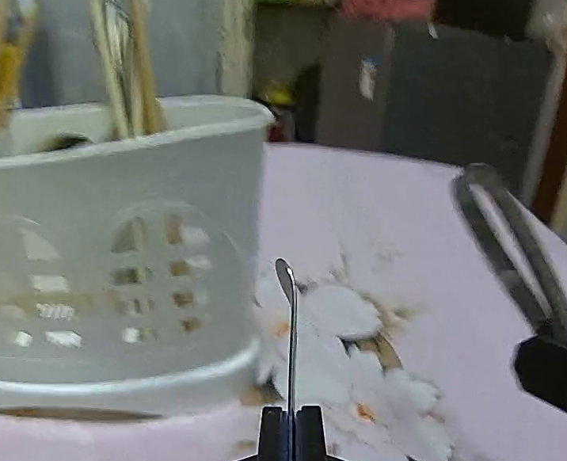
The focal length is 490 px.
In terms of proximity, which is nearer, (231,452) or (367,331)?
(231,452)

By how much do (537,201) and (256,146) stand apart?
3.364 ft

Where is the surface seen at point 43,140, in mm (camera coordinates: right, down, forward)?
(-114, -46, 211)

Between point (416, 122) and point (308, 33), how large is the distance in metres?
0.96

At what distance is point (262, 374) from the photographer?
0.766 ft

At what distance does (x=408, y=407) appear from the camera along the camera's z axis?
0.718 ft

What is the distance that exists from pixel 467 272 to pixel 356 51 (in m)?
1.04

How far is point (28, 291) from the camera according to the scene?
16.6 centimetres

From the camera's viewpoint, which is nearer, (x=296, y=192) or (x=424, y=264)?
(x=424, y=264)

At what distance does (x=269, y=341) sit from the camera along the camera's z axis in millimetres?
255

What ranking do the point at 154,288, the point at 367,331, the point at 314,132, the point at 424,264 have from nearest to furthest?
1. the point at 154,288
2. the point at 367,331
3. the point at 424,264
4. the point at 314,132

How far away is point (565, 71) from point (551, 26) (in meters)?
0.31

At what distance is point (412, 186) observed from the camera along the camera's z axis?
463 millimetres

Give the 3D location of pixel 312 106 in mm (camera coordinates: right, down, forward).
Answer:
(97, -423, 1616)

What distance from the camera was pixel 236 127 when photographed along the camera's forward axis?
165 millimetres

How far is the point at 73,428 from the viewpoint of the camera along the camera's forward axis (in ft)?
0.63

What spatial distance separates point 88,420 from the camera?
19.7cm

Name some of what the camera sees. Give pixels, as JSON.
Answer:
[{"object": "metal spoon", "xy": [291, 334]}]
